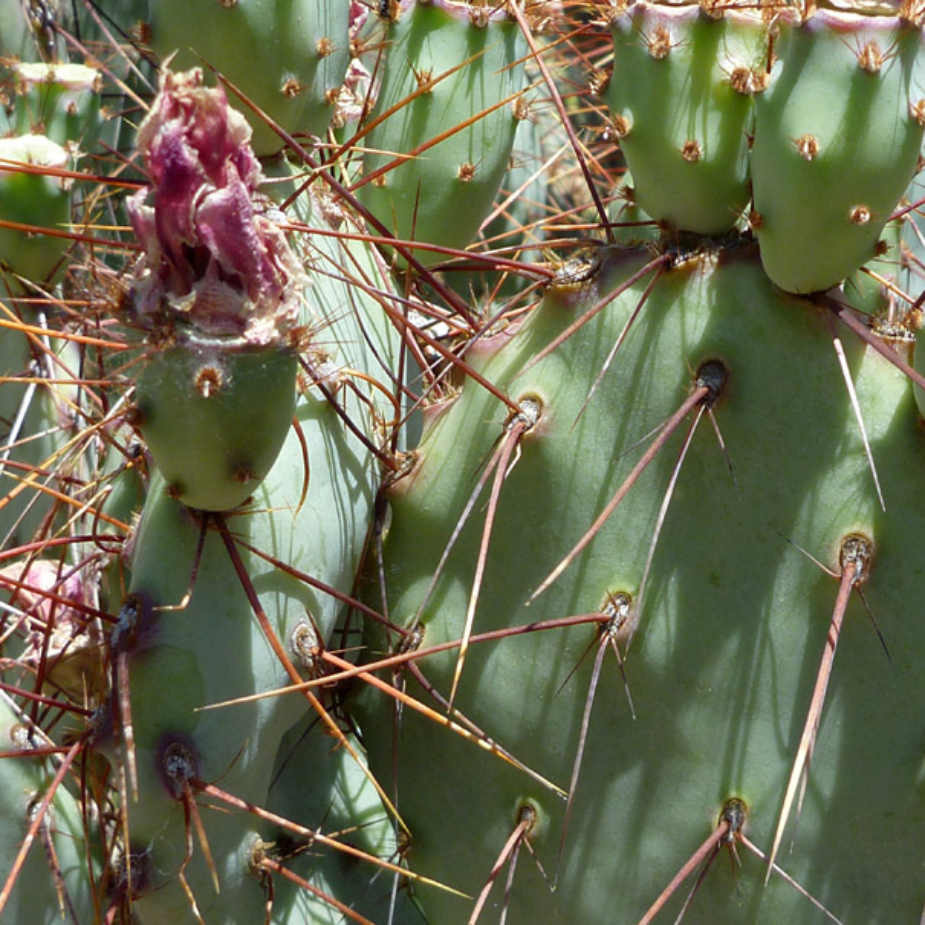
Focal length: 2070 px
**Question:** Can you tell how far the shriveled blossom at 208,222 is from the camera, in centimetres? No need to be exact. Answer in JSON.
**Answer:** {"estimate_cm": 29}

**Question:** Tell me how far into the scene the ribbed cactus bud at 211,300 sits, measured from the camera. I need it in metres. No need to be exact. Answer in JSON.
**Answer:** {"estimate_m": 0.30}

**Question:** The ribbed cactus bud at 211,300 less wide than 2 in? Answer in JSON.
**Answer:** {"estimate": true}

